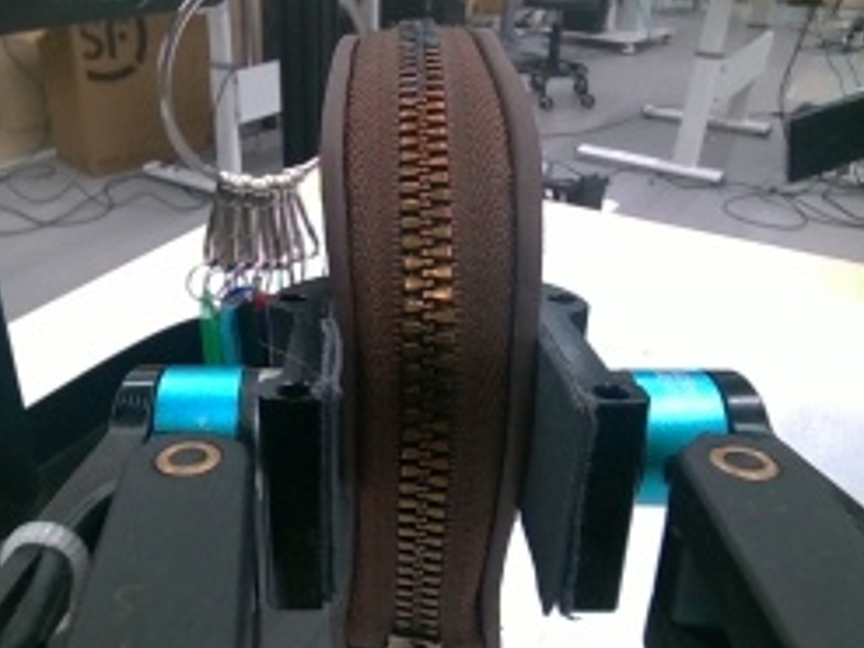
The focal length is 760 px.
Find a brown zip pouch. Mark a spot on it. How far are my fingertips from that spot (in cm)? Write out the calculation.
Where the fingertips would meet: pixel (423, 378), depth ≈ 11.2 cm
Brown zip pouch: pixel (432, 166), depth ≈ 8.6 cm
Forward = object depth - fingertip depth = 8.6 - 11.2 = -2.6 cm
Right of the fingertips ≈ -0.1 cm
Down from the fingertips ≈ -2.6 cm
Total distance = sqrt(forward^2 + right^2 + down^2) = sqrt((-2.6)^2 + (-0.1)^2 + (-2.6)^2) = 3.7 cm
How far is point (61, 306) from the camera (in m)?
0.451
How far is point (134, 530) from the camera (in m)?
0.063
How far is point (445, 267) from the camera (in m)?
0.086
